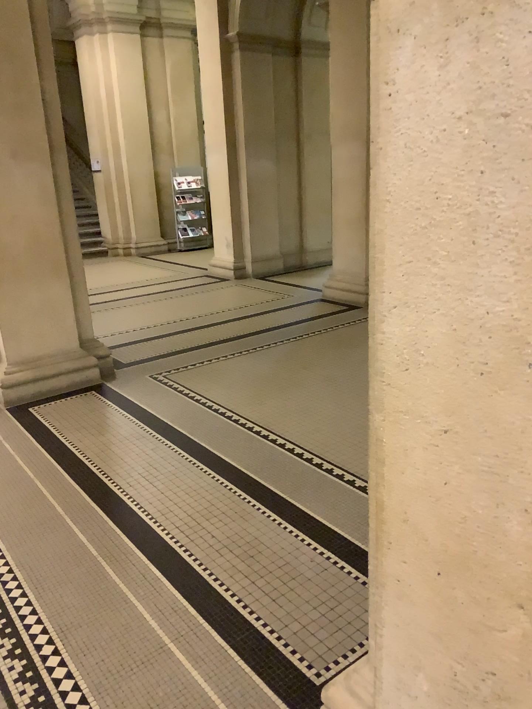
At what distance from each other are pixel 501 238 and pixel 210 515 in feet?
7.41

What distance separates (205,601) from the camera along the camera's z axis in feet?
7.27

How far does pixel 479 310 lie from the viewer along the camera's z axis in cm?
86

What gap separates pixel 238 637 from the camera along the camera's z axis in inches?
80.1

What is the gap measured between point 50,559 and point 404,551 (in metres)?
1.89

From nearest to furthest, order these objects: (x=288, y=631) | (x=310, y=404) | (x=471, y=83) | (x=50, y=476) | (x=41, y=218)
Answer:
(x=471, y=83)
(x=288, y=631)
(x=50, y=476)
(x=310, y=404)
(x=41, y=218)

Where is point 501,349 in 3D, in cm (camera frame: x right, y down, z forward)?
(34, 0, 85)

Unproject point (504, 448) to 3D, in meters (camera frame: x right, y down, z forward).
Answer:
(0.36, 0.15, 0.88)

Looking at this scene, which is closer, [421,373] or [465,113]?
[465,113]

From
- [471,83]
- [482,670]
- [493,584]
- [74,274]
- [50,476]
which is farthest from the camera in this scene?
[74,274]

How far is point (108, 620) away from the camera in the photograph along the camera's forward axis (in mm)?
2145

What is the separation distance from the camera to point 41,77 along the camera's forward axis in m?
4.08

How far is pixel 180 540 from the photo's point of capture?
2590mm

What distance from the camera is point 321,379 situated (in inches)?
171

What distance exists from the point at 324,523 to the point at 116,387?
7.61 feet

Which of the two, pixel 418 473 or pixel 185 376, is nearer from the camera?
pixel 418 473

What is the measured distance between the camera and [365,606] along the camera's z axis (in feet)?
6.93

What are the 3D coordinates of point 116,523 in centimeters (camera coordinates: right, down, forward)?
(-69, 82, 273)

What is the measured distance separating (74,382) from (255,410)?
1.48 metres

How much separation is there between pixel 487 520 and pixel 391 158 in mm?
593

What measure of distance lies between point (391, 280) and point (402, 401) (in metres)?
0.21

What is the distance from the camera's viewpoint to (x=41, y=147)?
4133mm

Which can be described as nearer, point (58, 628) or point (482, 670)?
point (482, 670)
